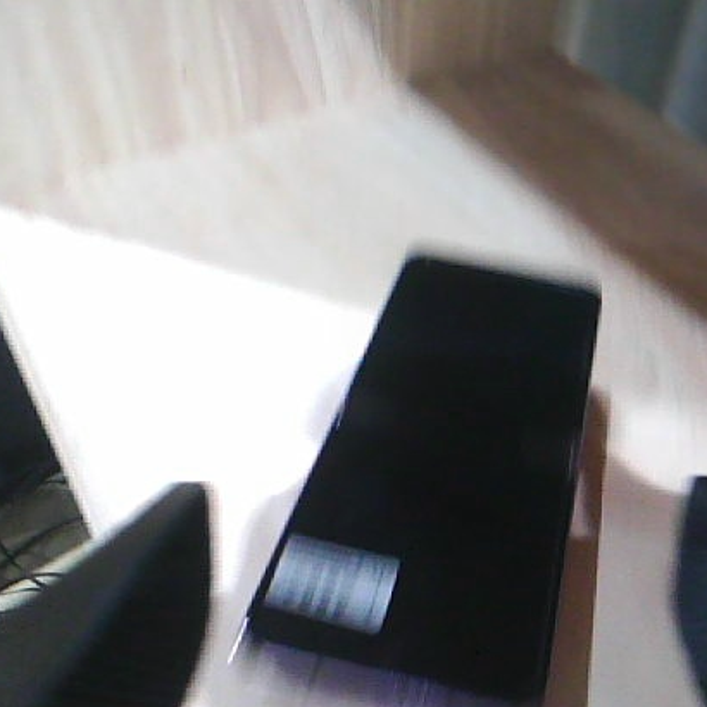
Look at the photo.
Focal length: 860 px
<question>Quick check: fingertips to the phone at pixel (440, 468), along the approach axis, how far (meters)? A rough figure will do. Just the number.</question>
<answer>0.12</answer>
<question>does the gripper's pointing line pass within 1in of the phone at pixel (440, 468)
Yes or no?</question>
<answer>No</answer>
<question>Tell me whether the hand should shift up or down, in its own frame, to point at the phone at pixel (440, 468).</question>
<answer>down</answer>
